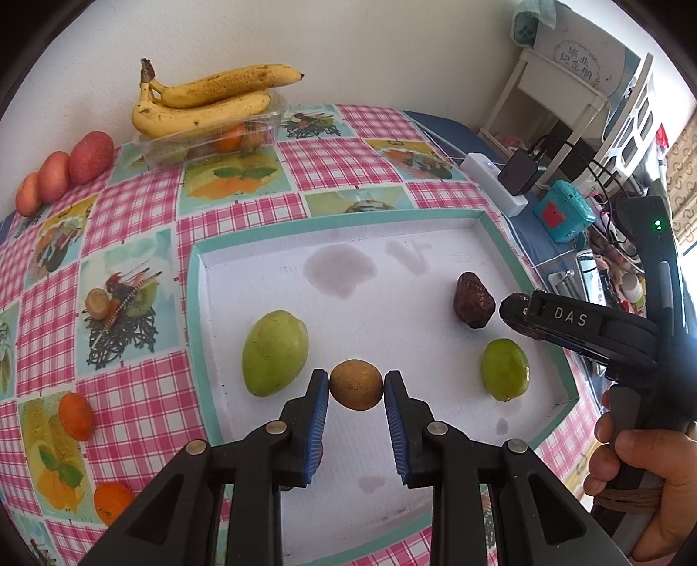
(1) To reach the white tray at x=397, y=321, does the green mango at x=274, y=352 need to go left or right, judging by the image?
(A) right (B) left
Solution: (A)
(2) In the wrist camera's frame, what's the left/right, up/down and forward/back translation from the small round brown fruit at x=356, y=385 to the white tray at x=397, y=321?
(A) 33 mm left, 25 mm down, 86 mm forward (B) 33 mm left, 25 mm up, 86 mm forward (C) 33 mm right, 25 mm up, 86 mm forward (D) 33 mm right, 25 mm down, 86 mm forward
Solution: (C)
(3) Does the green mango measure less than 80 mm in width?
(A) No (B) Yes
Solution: (B)
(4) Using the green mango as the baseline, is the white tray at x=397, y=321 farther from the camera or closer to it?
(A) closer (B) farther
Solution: (B)
